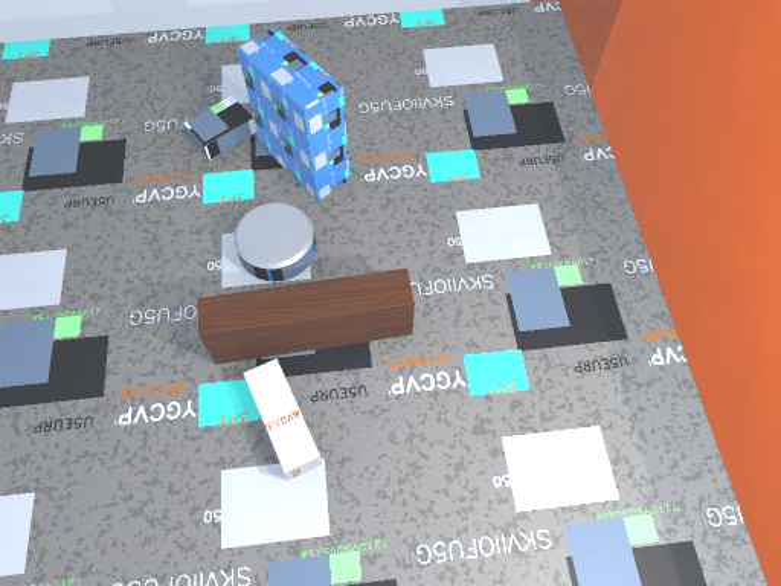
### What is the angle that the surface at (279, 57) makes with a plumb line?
About 90 degrees.

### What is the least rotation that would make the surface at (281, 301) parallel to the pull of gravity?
About 90 degrees.

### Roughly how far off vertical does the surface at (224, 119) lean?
About 90 degrees.

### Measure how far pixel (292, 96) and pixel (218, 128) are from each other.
About 6.9 in.

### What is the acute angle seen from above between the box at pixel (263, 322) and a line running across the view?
About 10 degrees.

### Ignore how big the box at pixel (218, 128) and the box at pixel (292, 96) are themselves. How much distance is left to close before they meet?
About 0.7 in.

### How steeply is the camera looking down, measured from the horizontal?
About 61 degrees.

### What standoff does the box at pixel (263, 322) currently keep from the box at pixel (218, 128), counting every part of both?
About 8.9 in.

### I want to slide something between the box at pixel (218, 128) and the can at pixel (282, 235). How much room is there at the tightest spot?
About 4.5 in.

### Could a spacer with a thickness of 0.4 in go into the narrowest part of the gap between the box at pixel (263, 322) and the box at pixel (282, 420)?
Yes.

